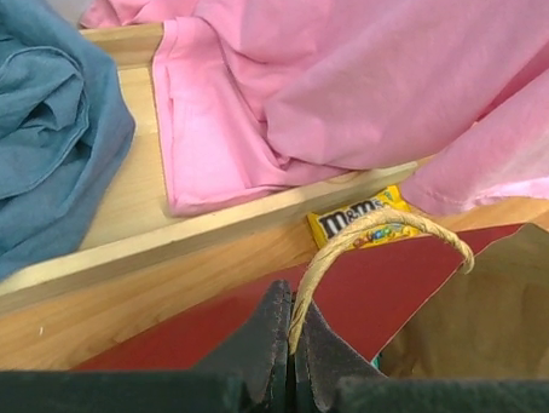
[request] If you measured straight from the point at (x=354, y=368) to the point at (x=181, y=159) with a ruler, what would you get in centimeters?
[reply] Roughly 43.5 centimeters
[request] Quick one: depth of the point at (x=105, y=127) in centimeters?
[reply] Roughly 39.5 centimeters
[request] Which one is farther, camera-wise: the point at (x=223, y=3) or the point at (x=354, y=368)?
[reply] The point at (x=223, y=3)
[request] What is the depth value of the point at (x=412, y=127) in centimeters?
[reply] Roughly 40.7 centimeters
[request] what's the real distance the point at (x=223, y=3) to the point at (x=6, y=206)
Use centimeters.
[reply] Roughly 31.1 centimeters
[request] Is the point at (x=6, y=206) farther from the camera than the point at (x=181, y=159)?
[reply] Nope
